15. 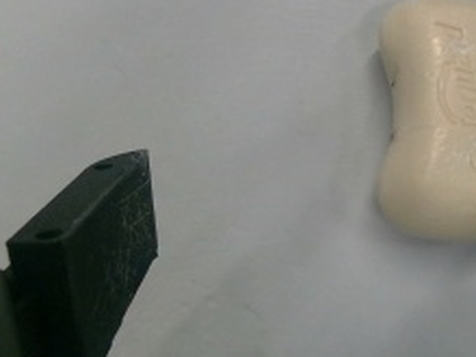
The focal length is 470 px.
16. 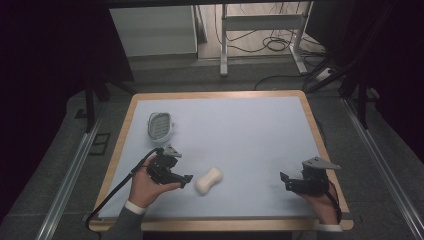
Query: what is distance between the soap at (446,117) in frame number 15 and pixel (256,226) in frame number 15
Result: About 3.0 inches
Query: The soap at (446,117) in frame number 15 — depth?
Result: About 5.9 inches
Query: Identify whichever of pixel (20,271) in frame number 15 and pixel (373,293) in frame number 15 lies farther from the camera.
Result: Pixel (373,293) in frame number 15
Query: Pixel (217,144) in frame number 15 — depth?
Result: About 7.3 inches
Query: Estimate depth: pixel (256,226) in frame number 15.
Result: About 6.9 inches
